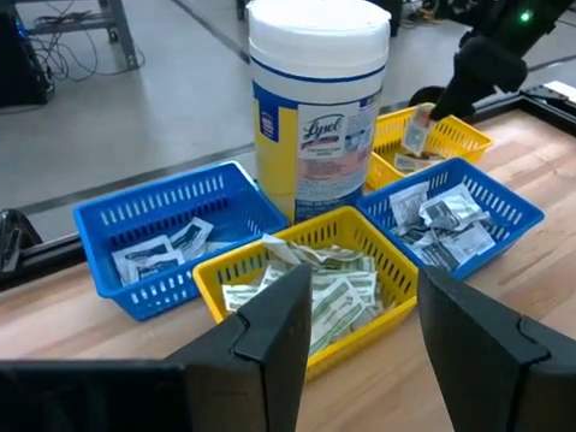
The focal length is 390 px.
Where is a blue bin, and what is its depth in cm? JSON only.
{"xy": [213, 193], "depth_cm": 40.5}
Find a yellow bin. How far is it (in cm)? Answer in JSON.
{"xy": [342, 228], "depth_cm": 36.5}
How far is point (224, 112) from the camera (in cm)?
234.8
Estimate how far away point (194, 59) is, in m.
2.904
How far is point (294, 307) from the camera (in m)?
0.079
